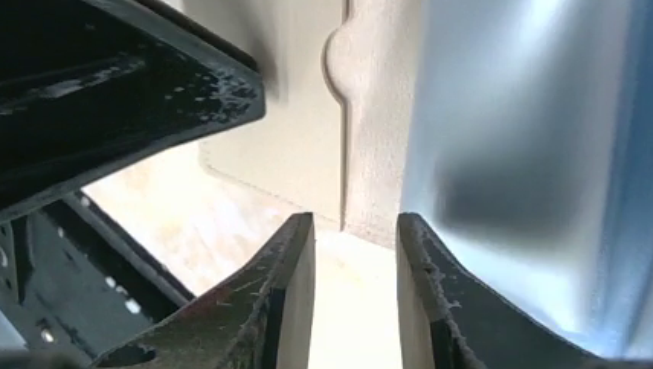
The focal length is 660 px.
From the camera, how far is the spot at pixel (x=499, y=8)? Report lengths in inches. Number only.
5.3

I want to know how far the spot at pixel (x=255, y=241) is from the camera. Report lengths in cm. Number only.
23.7

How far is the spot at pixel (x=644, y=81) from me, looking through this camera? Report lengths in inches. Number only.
4.8

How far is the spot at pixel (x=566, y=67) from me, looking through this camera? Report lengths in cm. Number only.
12.9

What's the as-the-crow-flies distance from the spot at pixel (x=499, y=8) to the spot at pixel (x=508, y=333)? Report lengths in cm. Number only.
7.8

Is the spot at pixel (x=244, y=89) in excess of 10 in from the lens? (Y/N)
N

